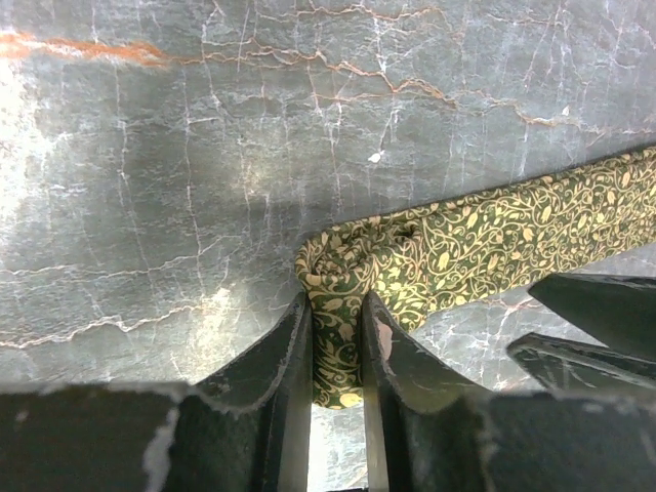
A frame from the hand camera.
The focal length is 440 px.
Estimate the distance between the camera and the surface at (x=511, y=152). Reply in plain English. It's roughly 8 inches from the lens.
Estimate the distance between the camera and the surface at (x=628, y=93). Reply in plain English. It's roughly 9 inches from the lens.
Estimate the distance between the camera and the surface at (x=17, y=228). Reply in plain English. It's roughly 5 inches from the lens.
Estimate the distance between the camera and the surface at (x=14, y=269). Reply in plain English. It's roughly 5 inches from the lens.
Estimate the distance between the camera and the surface at (x=367, y=153). Reply in plain English. It's roughly 7 inches from the lens.
Estimate the distance between the camera and the surface at (x=464, y=89). Reply in plain English. It's roughly 7 inches from the lens.
